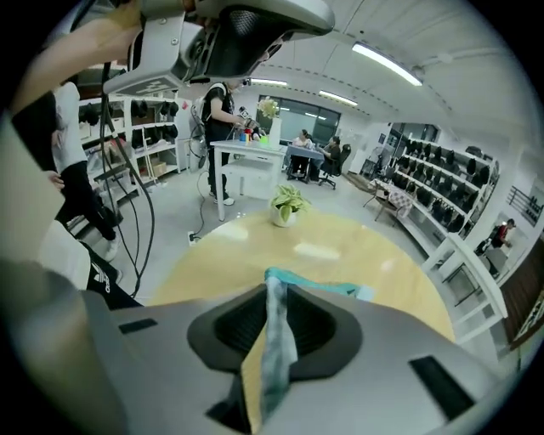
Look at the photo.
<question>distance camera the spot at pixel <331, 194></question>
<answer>Roughly 279.6 centimeters.</answer>
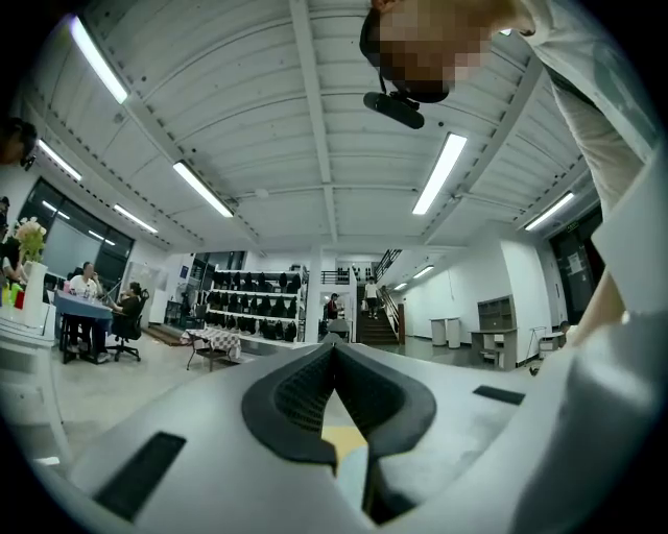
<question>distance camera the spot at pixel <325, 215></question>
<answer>Roughly 294.3 centimeters.</answer>
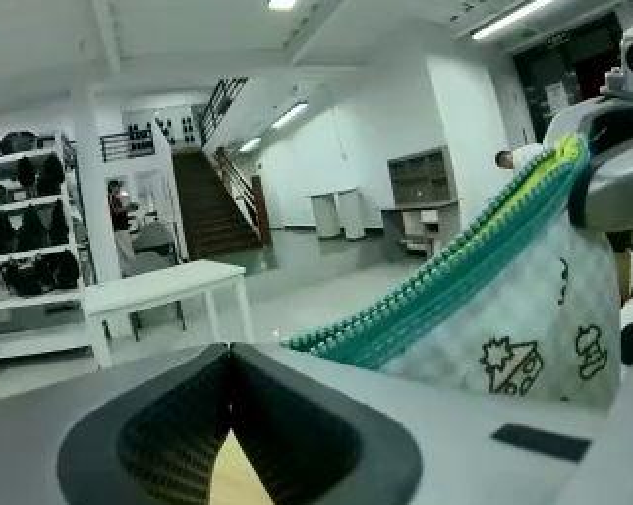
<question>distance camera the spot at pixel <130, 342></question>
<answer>Roughly 242.6 centimeters.</answer>
